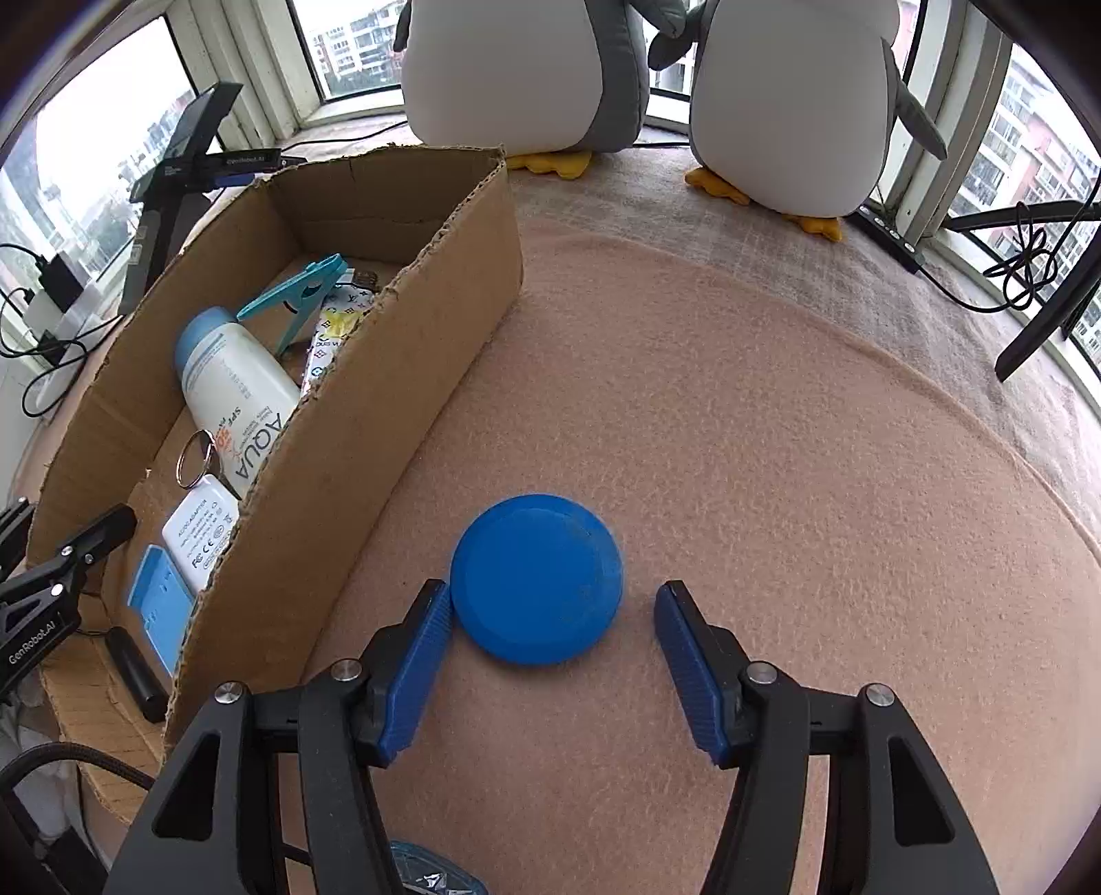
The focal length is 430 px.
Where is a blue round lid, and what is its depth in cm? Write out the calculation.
Pixel: (537, 570)
Endpoints: (451, 579), (622, 579)
Apparent size = 622 - 451 = 171 px
Actual size ~ 4.8 cm
Depth = focal length * actual size / apparent size = 430 * 4.8 / 171 = 12.1 cm
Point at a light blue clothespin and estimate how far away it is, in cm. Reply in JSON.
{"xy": [307, 287], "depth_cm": 14.1}
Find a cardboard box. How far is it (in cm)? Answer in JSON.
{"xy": [422, 215], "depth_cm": 15.5}
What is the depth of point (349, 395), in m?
0.091
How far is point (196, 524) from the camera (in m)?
0.110
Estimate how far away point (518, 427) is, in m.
0.148
